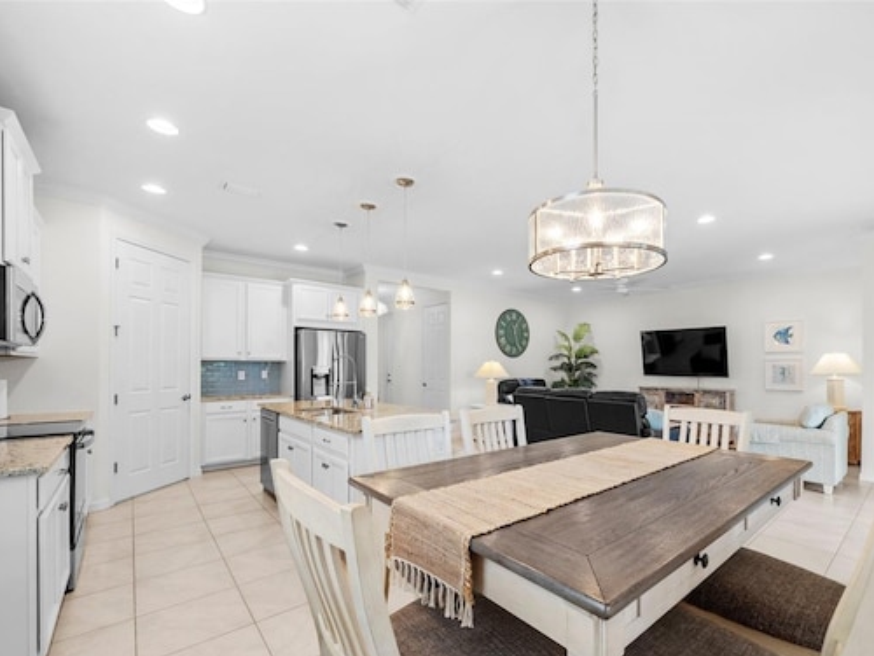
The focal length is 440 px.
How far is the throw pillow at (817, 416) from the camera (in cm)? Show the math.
Opposite edges: (801, 413), (833, 413)
Actual size ≈ 30.5 cm
Apparent size = 833 − 801 = 32 px
Distance from the camera = focal length × actual size / apparent size = 440 × 30.5 / 32 = 419.4 cm
